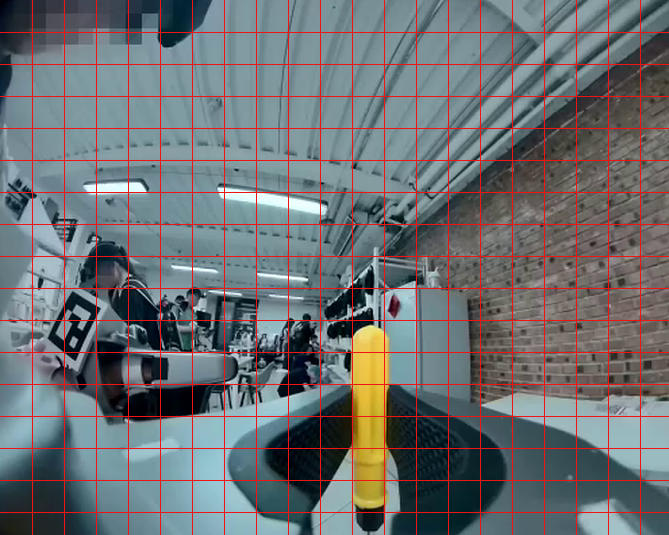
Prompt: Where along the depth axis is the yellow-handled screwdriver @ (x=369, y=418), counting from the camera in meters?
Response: 0.09

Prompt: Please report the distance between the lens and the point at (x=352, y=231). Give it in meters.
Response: 2.98

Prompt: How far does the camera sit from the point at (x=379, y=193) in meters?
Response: 2.29

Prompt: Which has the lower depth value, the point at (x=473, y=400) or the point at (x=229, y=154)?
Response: point at (x=473, y=400)

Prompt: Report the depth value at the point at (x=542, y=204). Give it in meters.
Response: 0.92

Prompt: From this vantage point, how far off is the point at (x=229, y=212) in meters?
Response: 3.37

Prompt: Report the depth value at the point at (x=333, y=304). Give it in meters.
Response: 3.75

